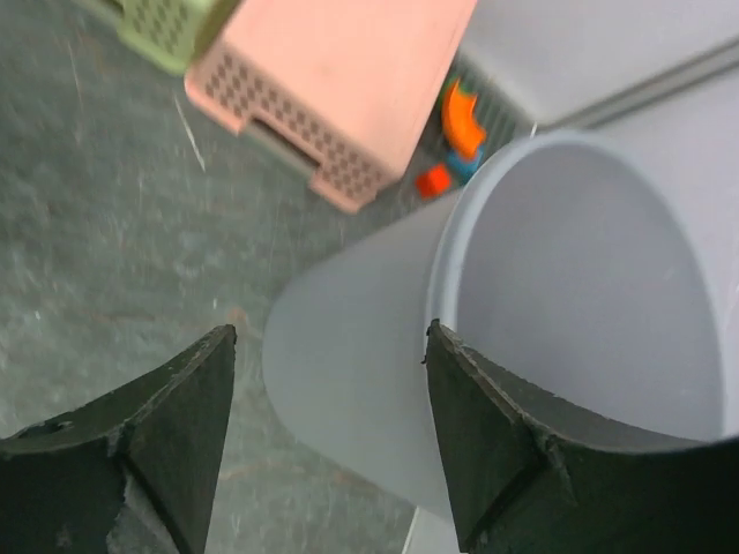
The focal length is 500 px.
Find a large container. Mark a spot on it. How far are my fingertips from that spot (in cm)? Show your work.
Where the fingertips would meet: at (330, 335), depth ≈ 15.0 cm
Large container: at (544, 260), depth ≈ 40.2 cm
Ahead = object depth - fingertip depth = 40.2 - 15.0 = 25.2 cm
Right of the fingertips ≈ 17.0 cm
Down from the fingertips ≈ -3.2 cm
Straight-line distance = sqrt(ahead^2 + right^2 + down^2) = sqrt(25.2^2 + 17.0^2 + (-3.2)^2) = 30.6 cm
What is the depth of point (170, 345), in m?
0.410
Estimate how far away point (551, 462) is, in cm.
6.4
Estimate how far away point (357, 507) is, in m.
0.474
